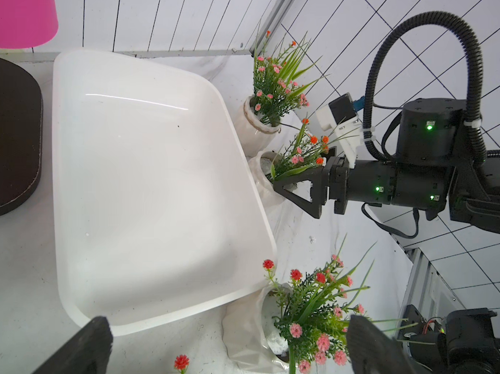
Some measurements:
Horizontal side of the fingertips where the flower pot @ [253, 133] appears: right
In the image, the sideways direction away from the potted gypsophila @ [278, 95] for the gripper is left.
